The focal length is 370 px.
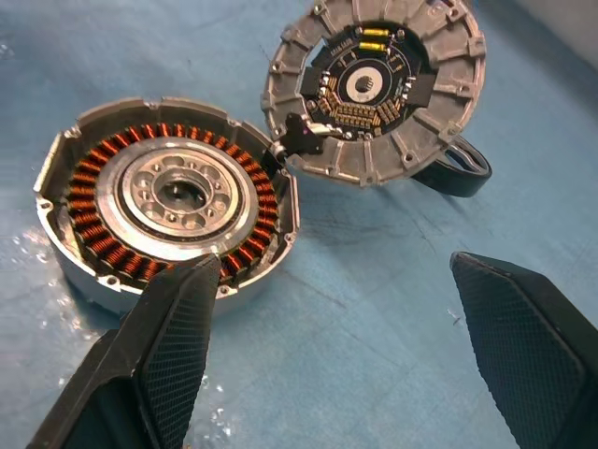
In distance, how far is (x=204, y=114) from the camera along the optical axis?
168mm

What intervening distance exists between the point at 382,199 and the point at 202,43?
15.7 centimetres

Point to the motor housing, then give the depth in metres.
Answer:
(168, 200), 0.146 metres

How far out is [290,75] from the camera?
16.9cm

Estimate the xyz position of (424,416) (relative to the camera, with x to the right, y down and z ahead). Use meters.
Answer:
(0.056, 0.084, 0.159)

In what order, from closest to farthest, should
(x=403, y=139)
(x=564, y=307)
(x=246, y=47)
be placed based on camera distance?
(x=564, y=307) < (x=403, y=139) < (x=246, y=47)

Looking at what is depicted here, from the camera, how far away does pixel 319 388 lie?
5.89 inches

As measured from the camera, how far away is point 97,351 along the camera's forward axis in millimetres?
62

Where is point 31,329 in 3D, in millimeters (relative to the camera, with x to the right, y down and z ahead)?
(-93, 37, 128)

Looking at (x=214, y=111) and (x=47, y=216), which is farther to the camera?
(x=214, y=111)

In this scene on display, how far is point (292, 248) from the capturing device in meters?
0.18

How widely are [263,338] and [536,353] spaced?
0.11 m

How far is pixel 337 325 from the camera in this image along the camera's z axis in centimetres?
16.7

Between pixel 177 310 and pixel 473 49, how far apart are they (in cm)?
13.7

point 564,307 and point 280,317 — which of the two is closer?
point 564,307

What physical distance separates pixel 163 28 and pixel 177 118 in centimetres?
11.2

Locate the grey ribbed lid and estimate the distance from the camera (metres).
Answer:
[374,90], 0.156 metres

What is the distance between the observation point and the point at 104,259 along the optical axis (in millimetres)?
122

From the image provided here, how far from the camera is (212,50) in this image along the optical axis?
0.795 ft
